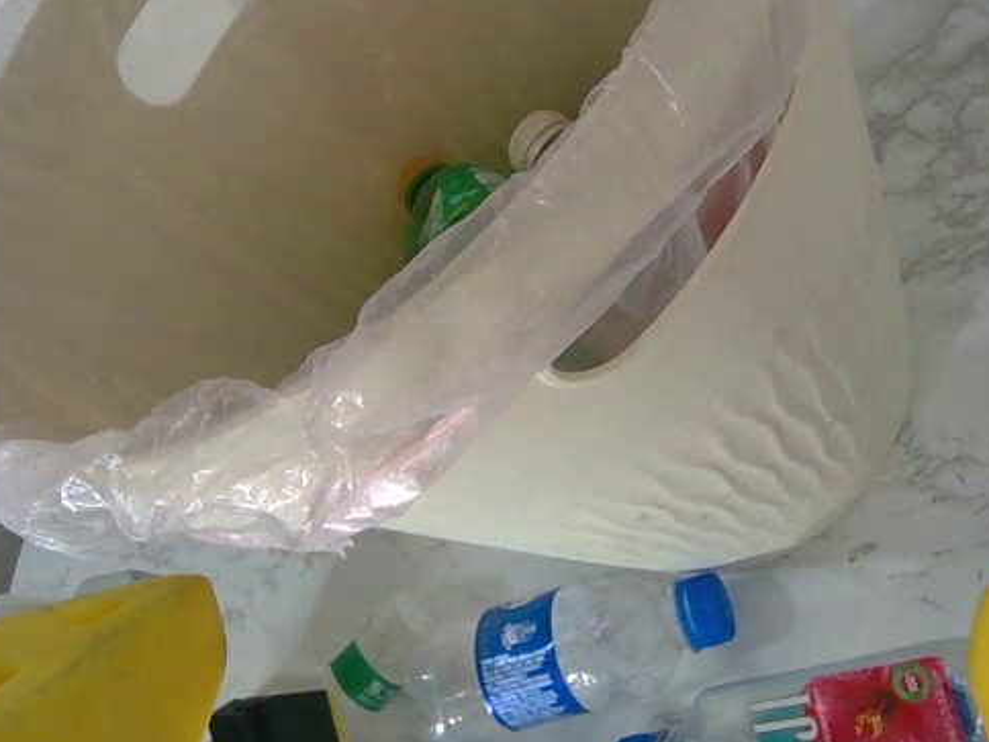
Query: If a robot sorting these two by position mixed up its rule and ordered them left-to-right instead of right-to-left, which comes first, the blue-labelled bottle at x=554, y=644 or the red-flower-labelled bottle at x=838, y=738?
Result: the blue-labelled bottle
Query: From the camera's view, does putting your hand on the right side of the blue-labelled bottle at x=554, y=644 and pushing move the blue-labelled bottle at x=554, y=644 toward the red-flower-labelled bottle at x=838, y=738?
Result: no
